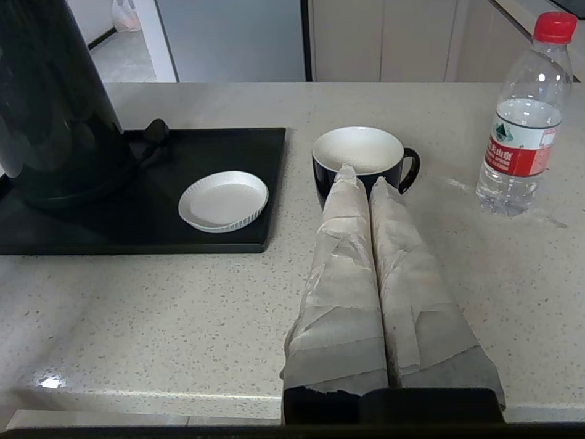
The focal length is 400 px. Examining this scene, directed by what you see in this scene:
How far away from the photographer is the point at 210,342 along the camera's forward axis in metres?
0.353

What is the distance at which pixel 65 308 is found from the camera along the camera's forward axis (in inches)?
15.50

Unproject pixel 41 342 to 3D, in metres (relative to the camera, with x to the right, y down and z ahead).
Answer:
(-0.216, 0.107, 0.370)

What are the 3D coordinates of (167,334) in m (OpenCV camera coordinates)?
(-0.107, 0.101, 0.363)

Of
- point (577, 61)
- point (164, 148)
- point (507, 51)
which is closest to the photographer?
point (164, 148)

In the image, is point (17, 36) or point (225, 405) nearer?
point (225, 405)

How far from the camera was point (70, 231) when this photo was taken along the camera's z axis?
1.530 ft

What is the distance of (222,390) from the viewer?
320mm

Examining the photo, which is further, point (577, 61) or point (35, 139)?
point (577, 61)

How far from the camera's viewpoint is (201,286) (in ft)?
1.305

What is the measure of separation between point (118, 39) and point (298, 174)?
13.073 feet

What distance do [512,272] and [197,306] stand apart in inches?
11.96

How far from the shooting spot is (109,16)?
13.530ft

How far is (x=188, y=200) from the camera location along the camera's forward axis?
0.480m

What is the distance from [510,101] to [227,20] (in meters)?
1.732

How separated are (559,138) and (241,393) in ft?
1.730

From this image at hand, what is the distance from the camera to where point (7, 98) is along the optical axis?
1.378 ft
